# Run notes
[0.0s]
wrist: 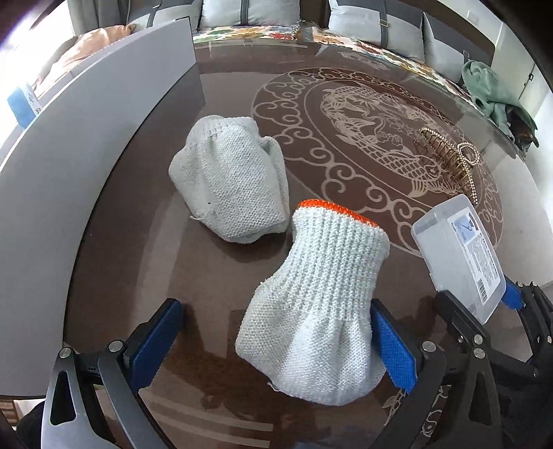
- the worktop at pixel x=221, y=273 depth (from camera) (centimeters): 12.3
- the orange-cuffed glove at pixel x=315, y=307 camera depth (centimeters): 8.5
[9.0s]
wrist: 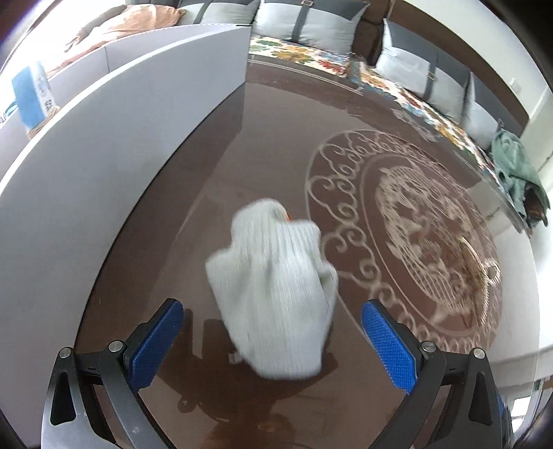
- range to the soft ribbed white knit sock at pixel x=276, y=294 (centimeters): 9.9
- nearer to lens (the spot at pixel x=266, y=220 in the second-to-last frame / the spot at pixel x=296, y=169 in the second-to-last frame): spot at pixel x=266, y=220 in the second-to-last frame
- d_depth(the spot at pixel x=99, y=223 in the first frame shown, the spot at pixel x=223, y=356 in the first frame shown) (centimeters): 3.2
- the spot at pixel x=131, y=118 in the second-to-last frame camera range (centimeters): 16.3
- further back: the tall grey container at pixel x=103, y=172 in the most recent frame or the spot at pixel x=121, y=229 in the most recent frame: spot at pixel x=121, y=229 in the most recent frame
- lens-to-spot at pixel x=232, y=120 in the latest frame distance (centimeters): 21.6
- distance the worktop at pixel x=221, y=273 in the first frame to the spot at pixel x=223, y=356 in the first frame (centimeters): 4.9
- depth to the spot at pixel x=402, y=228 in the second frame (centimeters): 17.5
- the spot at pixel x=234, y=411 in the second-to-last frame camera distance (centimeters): 9.0
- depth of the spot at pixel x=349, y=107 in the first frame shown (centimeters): 19.9
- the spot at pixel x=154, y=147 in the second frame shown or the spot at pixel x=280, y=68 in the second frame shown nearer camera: spot at pixel x=154, y=147 in the second frame shown
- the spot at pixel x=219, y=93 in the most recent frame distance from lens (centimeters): 22.9
